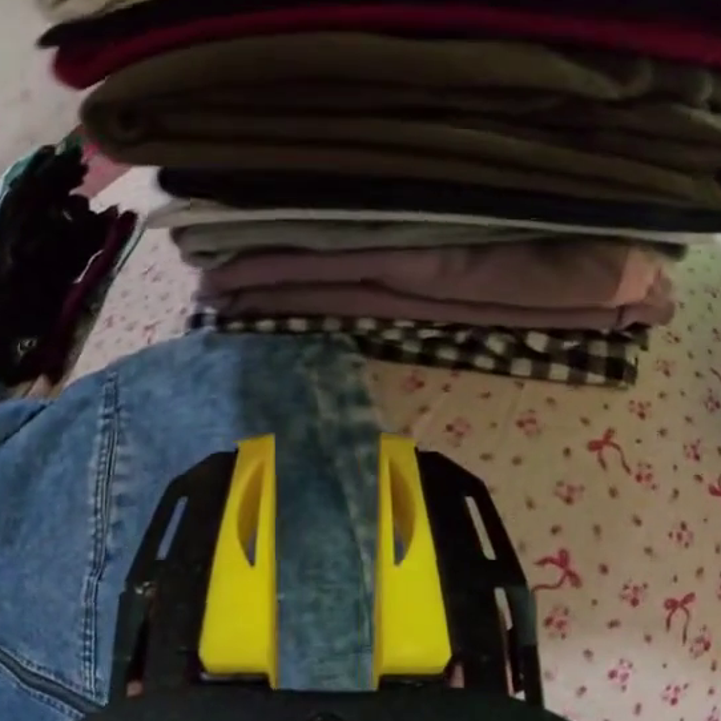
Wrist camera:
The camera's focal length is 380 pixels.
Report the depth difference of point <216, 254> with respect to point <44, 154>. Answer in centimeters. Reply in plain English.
Close to -12.5 cm.
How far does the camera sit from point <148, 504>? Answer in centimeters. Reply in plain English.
It's roughly 23.7 cm from the lens.
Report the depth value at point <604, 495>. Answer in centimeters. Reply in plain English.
Depth: 20.2 cm.
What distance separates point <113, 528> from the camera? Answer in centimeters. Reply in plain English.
I'd say 23.3 cm.
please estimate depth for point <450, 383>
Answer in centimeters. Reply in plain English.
About 26.6 cm.
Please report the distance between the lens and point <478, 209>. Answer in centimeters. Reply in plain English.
Approximately 19.2 cm.
